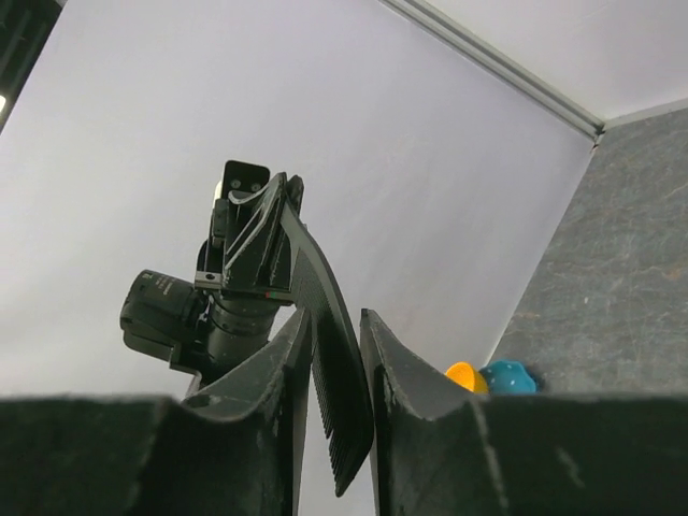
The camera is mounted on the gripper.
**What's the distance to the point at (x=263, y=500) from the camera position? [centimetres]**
~6.6 centimetres

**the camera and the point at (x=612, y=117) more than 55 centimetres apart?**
yes

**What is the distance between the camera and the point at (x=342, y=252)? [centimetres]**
~79.5 centimetres

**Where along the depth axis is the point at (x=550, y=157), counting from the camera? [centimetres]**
~84.7 centimetres

